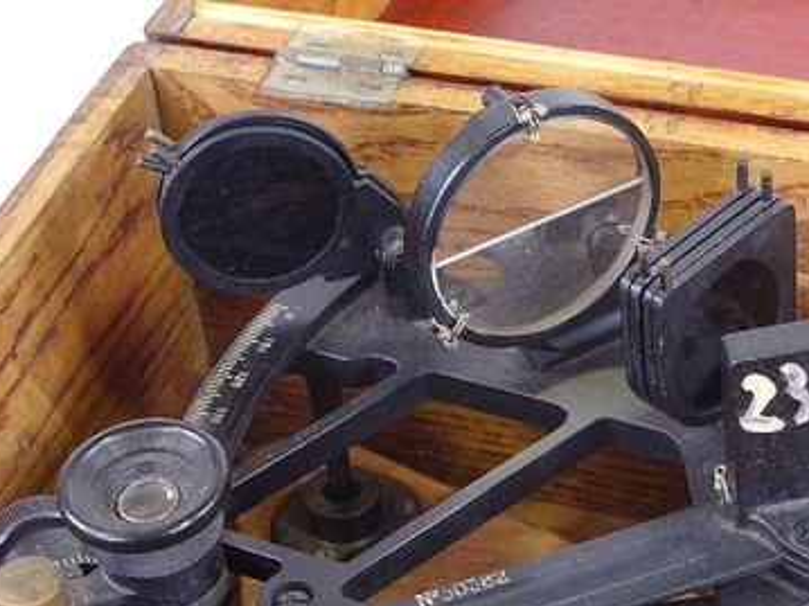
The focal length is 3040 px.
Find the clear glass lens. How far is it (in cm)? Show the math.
Location: (541, 228)
Opposite edges: (451, 321), (629, 138)
Apparent span = √((629 - 451)² + (321 - 138)²) = 255 px
Actual span ≈ 5.5 cm
Distance from the camera = focal length · actual span / apparent span = 3040 · 5.5 / 255 = 65.6 cm
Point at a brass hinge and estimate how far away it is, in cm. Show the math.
Location: (339, 70)
Opposite edges: (269, 70), (409, 70)
Apparent span = 409 - 269 = 140 px
Actual span ≈ 3.3 cm
Distance from the camera = focal length · actual span / apparent span = 3040 · 3.3 / 140 = 71.7 cm
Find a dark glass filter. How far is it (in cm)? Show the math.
Location: (260, 212)
Opposite edges: (179, 226), (339, 201)
Apparent span = √((339 - 179)² + (226 - 201)²) = 162 px
Actual span ≈ 3.5 cm
Distance from the camera = focal length · actual span / apparent span = 3040 · 3.5 / 162 = 65.7 cm
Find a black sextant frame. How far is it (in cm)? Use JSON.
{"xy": [753, 526], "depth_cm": 62.3}
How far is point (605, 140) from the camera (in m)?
0.653
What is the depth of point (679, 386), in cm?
63.6
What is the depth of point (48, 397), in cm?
69.3
